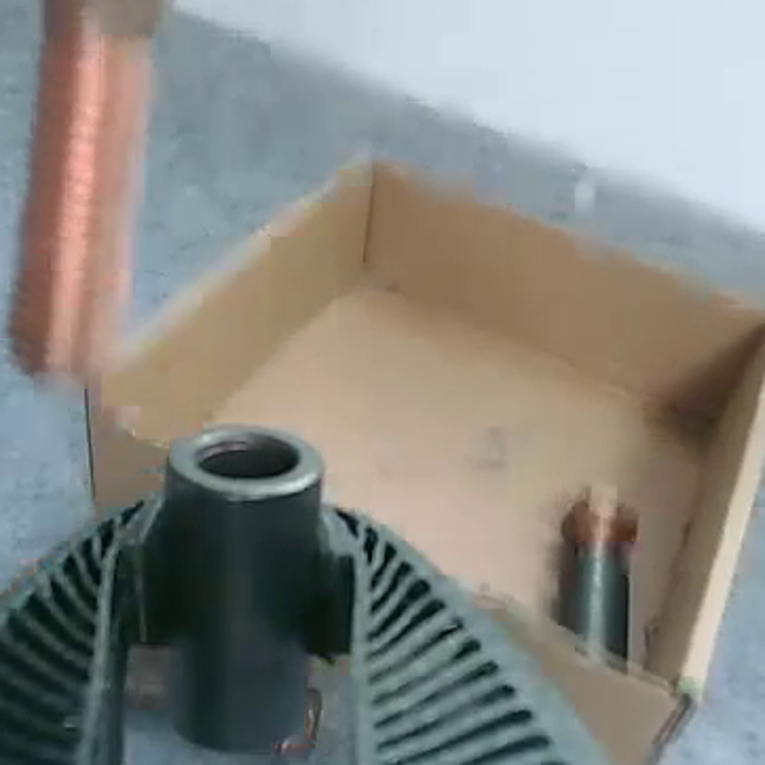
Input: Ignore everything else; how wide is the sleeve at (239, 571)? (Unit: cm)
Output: 2.3 centimetres.
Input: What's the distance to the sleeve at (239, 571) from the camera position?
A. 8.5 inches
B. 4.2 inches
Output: B
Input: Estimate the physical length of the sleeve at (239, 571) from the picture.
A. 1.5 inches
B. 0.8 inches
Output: A
